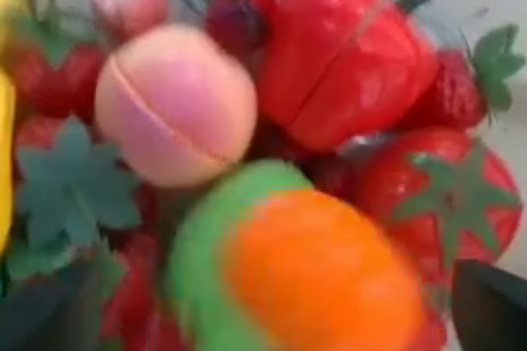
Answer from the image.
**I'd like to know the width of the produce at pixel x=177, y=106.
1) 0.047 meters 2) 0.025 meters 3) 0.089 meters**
1

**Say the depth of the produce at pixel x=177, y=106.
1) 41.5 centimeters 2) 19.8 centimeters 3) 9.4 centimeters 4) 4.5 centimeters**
2

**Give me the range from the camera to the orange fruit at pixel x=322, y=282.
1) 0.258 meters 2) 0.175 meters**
2

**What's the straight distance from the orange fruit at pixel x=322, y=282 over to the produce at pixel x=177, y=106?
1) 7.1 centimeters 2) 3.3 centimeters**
1

